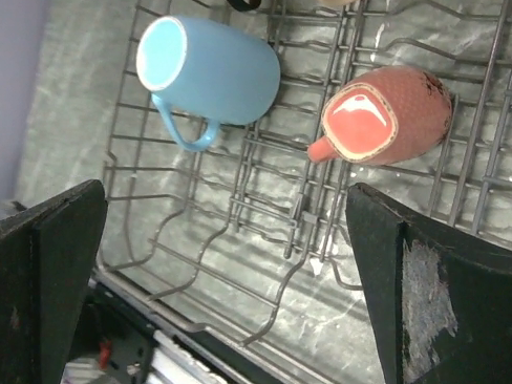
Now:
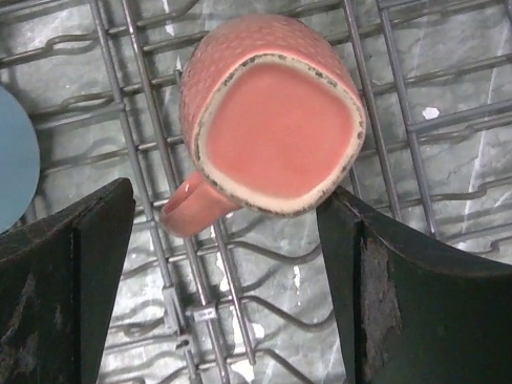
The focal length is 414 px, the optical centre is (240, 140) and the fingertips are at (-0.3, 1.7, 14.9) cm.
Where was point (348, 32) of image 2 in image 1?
[478, 101]
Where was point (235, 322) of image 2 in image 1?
[323, 237]
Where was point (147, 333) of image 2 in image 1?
[279, 212]
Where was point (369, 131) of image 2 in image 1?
[462, 170]
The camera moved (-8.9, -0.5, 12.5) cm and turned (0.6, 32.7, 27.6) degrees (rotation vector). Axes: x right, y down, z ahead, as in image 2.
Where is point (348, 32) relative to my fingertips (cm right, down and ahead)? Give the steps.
In image 1: (478, 101)
Lens distortion: small
Corrected for the turn = (478, 101) rotated by (-0.6, -32.7, -27.6) degrees = (190, 69)
Parallax in x = 190 - 348 = -158 px
Pixels from centre = 190 - 240 = -50 px
Depth = (focal length × move right - pixels from centre × move ahead) / parallax = (414 × (-8.9) - (-50) × 12.5) / (-158) = (-3684.6 - (-625)) / (-158) = -3059.6 / (-158) = 19.4 cm
Right of the camera = (x - centre x) × depth / focal length = (348 - 240) × 19.4 / 414 = 5.1 cm
Down from the camera = (y - centre y) × depth / focal length = (32 - 140) × 19.4 / 414 = -5.1 cm
From the fingertips = (right, down, depth) - fingertips = (5.1, -5.1, 19.4) - (-0.3, 1.7, 14.9) = (5.4, -6.8, 4.5) cm
Between the fingers? no
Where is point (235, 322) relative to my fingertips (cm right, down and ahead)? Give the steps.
In image 1: (323, 237)
Lens distortion: small
Corrected for the turn = (323, 237) rotated by (-0.6, -32.7, -27.6) degrees = (127, 251)
Parallax in x = 127 - 235 = -108 px
Pixels from centre = 127 - 240 = -113 px
Depth = (focal length × move right - pixels from centre × move ahead) / parallax = (414 × (-8.9) - (-113) × 12.5) / (-108) = (-3684.6 - (-1412.5)) / (-108) = -2272.1 / (-108) = 21.0 cm
Right of the camera = (x - centre x) × depth / focal length = (235 - 240) × 21.0 / 414 = -0.3 cm
Down from the camera = (y - centre y) × depth / focal length = (322 - 140) × 21.0 / 414 = 9.2 cm
From the fingertips = (right, down, depth) - fingertips = (-0.3, 9.2, 21.0) - (-0.3, 1.7, 14.9) = (0.0, 7.5, 6.1) cm
Between the fingers? no
